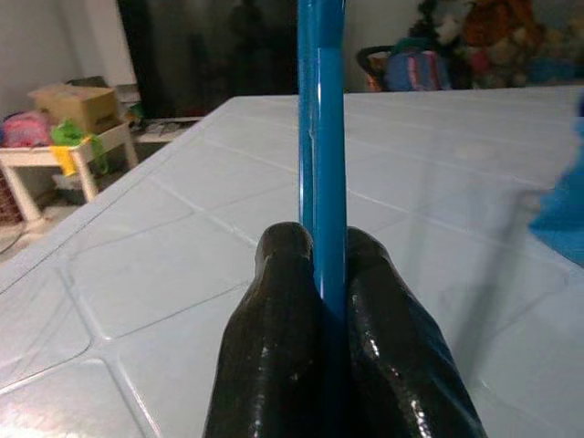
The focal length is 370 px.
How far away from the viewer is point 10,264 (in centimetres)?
27.2

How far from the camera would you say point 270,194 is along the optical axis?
0.347 m

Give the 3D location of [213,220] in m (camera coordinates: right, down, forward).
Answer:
(-0.068, 0.003, 0.311)

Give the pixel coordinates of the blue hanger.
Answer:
[320, 129]

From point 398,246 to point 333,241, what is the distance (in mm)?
195

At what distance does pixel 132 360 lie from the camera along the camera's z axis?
0.607ft

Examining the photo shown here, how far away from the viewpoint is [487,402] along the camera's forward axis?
151mm

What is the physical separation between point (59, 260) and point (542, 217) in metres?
0.335

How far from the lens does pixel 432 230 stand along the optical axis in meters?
0.272

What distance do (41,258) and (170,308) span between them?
0.438ft

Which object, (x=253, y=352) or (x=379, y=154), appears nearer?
(x=253, y=352)

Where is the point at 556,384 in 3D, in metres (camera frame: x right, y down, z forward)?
(0.112, 0.072, 0.157)

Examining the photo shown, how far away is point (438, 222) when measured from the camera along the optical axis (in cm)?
28.2

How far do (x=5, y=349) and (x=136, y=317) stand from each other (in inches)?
2.63

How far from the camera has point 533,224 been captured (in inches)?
9.56

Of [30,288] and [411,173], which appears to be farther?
[411,173]

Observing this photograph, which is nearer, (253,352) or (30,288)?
(253,352)

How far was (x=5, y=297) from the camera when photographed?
23.7 centimetres
